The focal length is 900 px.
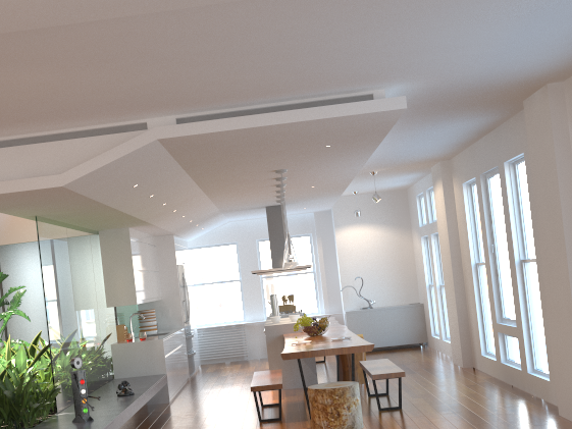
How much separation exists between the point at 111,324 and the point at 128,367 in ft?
2.13

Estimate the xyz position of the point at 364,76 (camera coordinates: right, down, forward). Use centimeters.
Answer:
(52, -92, 623)

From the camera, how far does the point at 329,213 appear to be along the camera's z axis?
16.4 metres

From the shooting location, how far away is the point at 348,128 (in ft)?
23.7

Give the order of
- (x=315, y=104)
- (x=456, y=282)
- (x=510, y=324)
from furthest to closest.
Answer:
(x=456, y=282), (x=510, y=324), (x=315, y=104)

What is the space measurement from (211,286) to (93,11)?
12888 mm

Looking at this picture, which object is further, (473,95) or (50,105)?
(473,95)

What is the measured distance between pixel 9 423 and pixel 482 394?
4791 mm

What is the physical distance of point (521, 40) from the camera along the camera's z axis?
5761 millimetres

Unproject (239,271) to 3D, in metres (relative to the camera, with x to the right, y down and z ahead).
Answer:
(-0.86, 1.05, 16.54)

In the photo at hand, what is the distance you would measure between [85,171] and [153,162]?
2.99 feet

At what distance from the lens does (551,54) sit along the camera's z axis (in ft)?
20.7

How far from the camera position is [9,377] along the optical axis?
27.8 ft

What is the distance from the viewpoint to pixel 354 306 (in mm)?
15853

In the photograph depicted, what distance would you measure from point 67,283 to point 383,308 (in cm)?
728

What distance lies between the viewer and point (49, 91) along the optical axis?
5.44 metres

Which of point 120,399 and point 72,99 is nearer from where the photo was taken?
point 72,99

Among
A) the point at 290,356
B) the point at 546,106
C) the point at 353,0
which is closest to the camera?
the point at 353,0

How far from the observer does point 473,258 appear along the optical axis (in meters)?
11.4

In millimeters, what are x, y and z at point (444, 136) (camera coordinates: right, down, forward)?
(1629, -807, 9690)

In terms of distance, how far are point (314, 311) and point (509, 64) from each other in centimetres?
1045

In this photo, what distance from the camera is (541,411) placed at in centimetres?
816

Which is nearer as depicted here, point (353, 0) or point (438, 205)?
point (353, 0)
